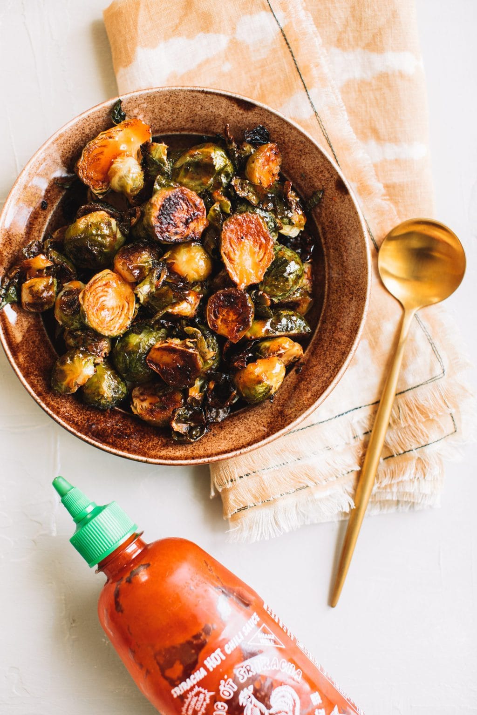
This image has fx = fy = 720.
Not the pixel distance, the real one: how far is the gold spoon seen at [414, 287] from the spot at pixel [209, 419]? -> 13.7 cm.
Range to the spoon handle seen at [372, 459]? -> 39.8 cm.
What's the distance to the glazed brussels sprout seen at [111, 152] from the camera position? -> 34.7 cm.
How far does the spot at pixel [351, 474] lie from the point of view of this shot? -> 40.5 cm.
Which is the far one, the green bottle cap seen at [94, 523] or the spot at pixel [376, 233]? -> The spot at pixel [376, 233].
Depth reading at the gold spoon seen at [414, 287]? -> 40.2 cm.
